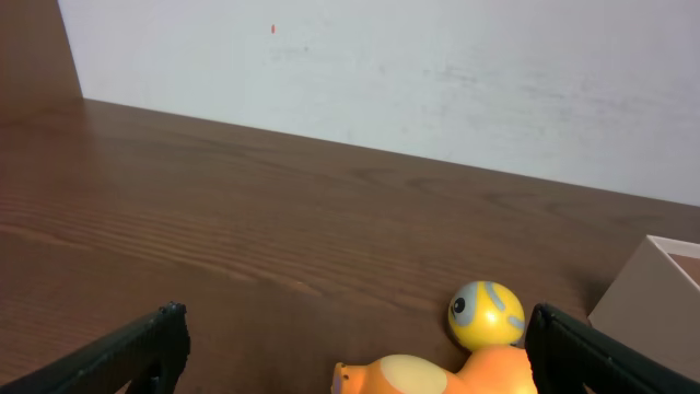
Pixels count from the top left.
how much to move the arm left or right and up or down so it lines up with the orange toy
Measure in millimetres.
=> 87 millimeters right and 116 millimeters down to line up with the orange toy.
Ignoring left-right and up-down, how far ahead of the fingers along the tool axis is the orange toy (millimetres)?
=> Looks like 74 millimeters.
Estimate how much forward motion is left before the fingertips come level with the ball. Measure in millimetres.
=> About 130 millimeters.
